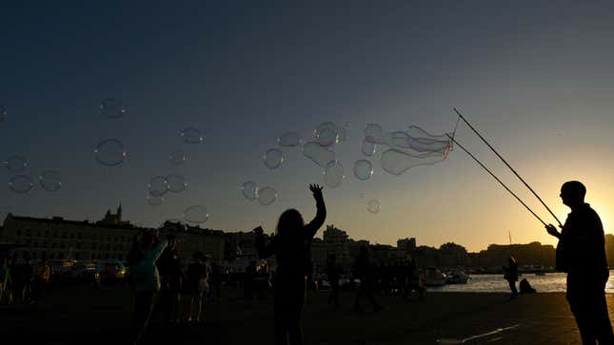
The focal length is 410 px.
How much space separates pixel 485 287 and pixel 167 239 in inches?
2582

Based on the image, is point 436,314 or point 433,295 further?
point 433,295

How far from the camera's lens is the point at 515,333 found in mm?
7730

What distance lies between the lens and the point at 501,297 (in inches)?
679

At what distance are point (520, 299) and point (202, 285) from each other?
12.0m

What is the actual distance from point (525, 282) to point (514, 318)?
11.4 metres

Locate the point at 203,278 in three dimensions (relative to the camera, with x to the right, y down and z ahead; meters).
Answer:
(-2.92, 3.00, 11.57)

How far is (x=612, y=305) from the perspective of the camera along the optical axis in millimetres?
11898

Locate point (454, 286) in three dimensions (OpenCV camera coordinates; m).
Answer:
(26.83, 20.78, 74.81)

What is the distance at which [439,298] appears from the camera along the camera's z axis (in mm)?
17984

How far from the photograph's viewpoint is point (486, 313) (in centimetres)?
1155

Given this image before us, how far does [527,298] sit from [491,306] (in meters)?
3.64

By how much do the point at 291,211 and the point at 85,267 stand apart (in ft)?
143

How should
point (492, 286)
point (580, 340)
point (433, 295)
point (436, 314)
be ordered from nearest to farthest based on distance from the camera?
1. point (580, 340)
2. point (436, 314)
3. point (433, 295)
4. point (492, 286)

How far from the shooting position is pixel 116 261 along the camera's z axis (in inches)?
1614

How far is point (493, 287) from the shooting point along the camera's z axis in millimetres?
62688

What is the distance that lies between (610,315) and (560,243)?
280 inches

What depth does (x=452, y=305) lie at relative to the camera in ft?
46.8

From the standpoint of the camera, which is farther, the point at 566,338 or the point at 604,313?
the point at 566,338

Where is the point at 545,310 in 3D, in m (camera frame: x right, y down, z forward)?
(6.78, 3.92, 11.67)

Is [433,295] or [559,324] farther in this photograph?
[433,295]

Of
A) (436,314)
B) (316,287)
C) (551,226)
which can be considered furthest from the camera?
(316,287)

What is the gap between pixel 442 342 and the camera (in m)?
6.74
